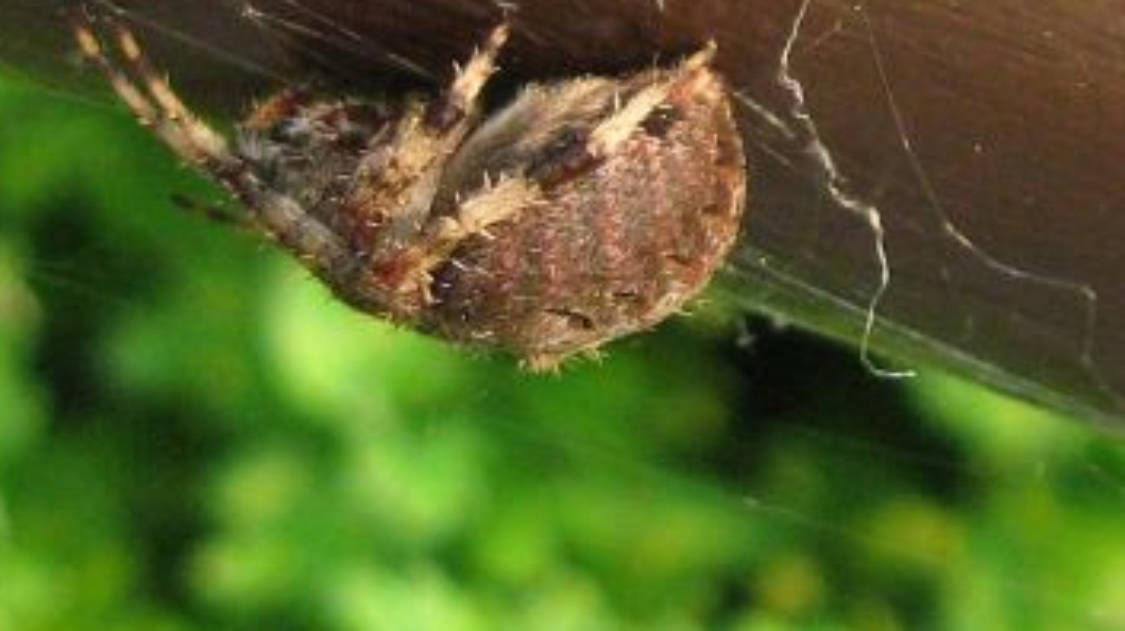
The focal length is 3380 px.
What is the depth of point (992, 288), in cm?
9.3
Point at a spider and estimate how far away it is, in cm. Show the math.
Pixel: (479, 195)
Edge pixels: (84, 55), (734, 227)
Span in the image = sqrt((734 - 84)^2 + (227 - 55)^2) = 672 px
Real span ≈ 2.1 cm
Depth = focal length * real span / span in the image = 3380 * 2.1 / 672 = 10.6 cm
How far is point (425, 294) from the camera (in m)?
0.109
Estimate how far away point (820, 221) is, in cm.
9.4
